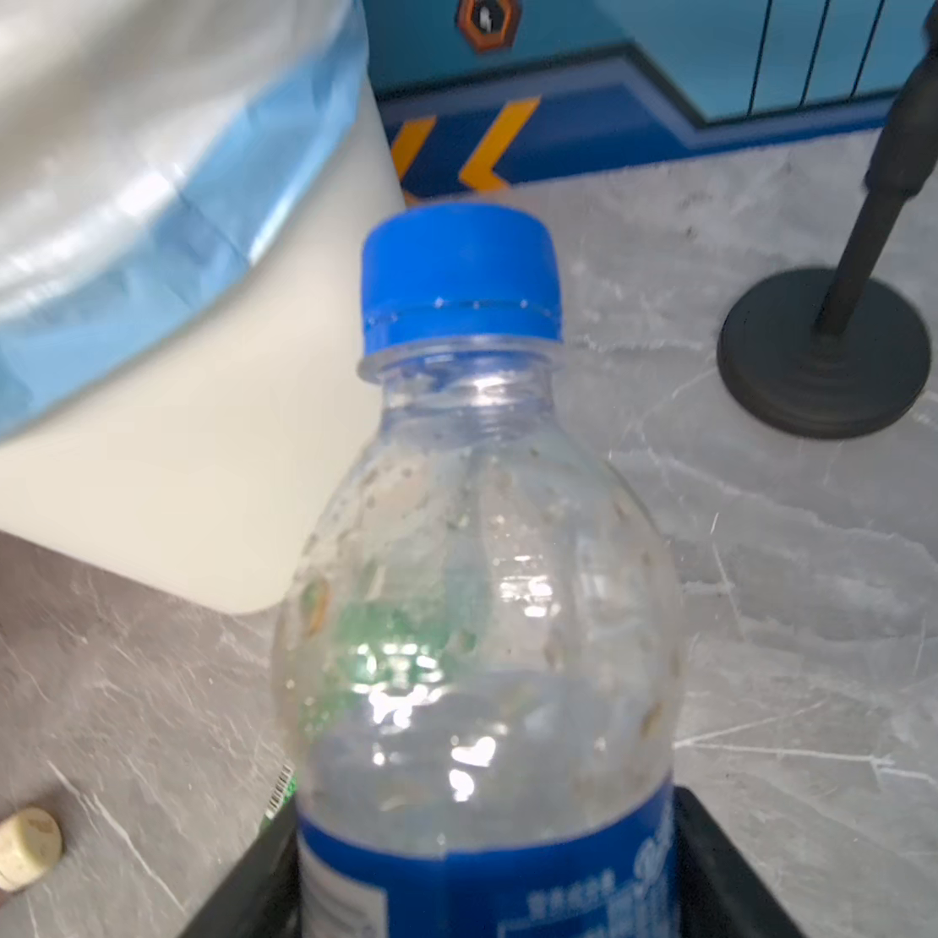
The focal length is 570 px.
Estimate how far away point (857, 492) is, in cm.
30.9
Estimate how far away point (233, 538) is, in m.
0.27
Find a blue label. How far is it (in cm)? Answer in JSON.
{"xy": [549, 927], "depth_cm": 6.3}
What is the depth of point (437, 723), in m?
0.07
